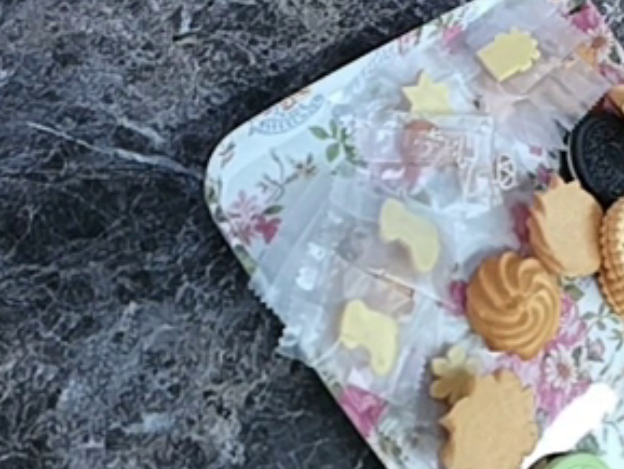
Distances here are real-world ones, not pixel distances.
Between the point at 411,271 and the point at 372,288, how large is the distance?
0.019m

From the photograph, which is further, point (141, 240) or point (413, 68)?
point (413, 68)

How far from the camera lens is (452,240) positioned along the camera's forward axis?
27.6cm

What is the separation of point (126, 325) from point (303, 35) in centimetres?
13.0

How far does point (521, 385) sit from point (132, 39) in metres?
0.190

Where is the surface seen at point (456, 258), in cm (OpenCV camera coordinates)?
(5.4, 0.9, 27.6)

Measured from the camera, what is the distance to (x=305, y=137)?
0.266m

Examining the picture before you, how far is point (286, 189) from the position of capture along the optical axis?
25.7 cm

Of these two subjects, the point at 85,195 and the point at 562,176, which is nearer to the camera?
the point at 85,195

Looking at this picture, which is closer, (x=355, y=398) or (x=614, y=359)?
(x=355, y=398)

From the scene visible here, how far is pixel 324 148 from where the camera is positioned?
268 millimetres

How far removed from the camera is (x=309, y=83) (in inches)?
11.01

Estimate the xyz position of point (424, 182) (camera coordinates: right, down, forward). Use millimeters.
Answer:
(42, -20, 277)

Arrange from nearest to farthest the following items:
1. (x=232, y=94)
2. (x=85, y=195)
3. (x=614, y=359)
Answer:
(x=85, y=195)
(x=232, y=94)
(x=614, y=359)

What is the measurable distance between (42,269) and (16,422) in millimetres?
49

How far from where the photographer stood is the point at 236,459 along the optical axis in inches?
9.33

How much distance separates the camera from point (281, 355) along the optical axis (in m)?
0.249

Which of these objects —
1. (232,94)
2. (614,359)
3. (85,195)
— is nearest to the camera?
(85,195)

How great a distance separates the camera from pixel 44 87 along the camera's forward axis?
24.4 centimetres

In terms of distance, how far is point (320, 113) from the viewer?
0.884 feet

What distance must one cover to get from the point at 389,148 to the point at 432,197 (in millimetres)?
25

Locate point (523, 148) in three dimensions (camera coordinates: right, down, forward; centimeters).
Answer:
(8.7, -3.7, 29.7)

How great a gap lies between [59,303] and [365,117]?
129 millimetres
